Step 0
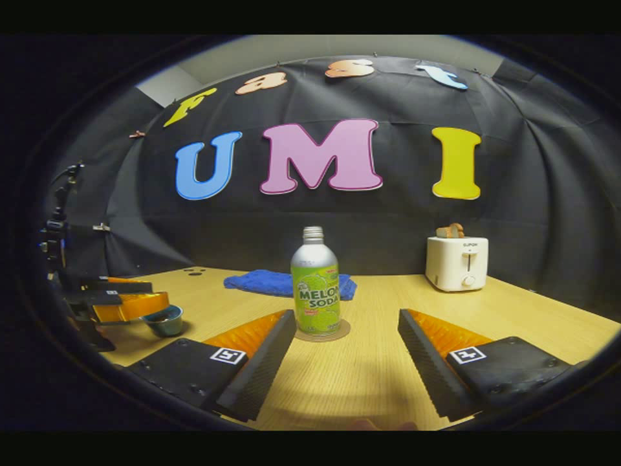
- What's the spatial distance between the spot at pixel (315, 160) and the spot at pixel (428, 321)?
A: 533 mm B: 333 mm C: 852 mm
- A
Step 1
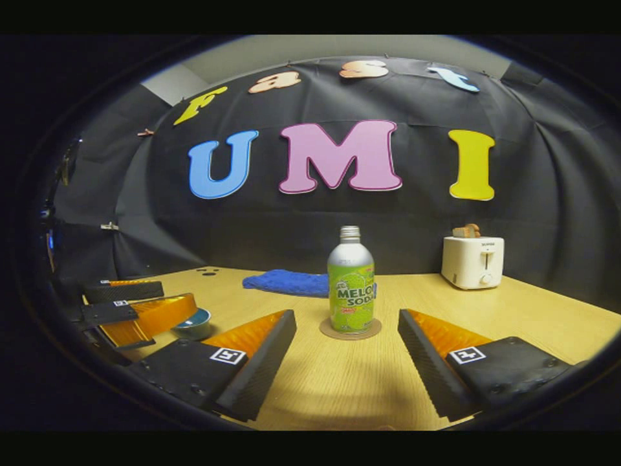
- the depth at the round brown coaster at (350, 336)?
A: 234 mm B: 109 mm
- A
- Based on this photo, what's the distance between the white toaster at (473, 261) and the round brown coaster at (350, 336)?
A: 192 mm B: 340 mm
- B
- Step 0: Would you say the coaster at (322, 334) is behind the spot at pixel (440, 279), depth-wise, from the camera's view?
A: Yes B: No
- B
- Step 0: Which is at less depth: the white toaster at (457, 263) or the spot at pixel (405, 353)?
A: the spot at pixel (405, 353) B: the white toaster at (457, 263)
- A
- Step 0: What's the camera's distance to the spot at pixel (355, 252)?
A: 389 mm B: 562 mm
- B
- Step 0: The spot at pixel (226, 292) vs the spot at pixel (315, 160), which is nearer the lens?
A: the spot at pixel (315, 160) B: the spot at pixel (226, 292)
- B
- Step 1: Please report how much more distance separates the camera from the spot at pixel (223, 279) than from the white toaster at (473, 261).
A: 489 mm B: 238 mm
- B
